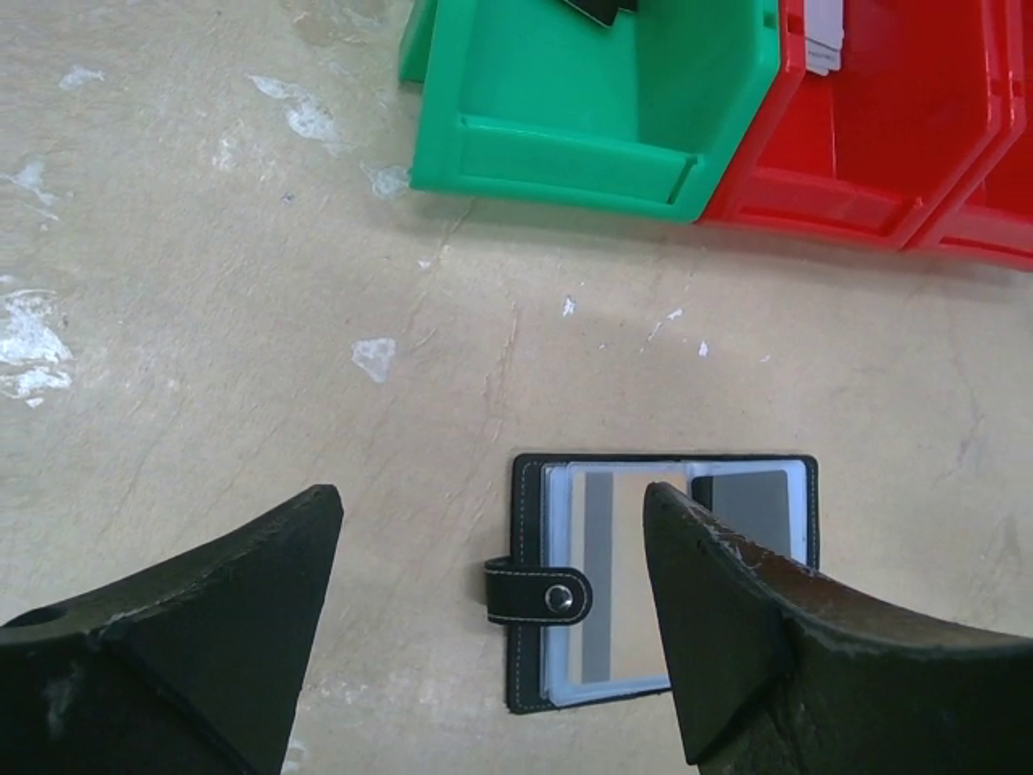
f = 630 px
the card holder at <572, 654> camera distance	25.1 centimeters
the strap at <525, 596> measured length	3.9 centimeters
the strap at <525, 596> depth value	22.8 centimeters
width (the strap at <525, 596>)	2.0 centimeters
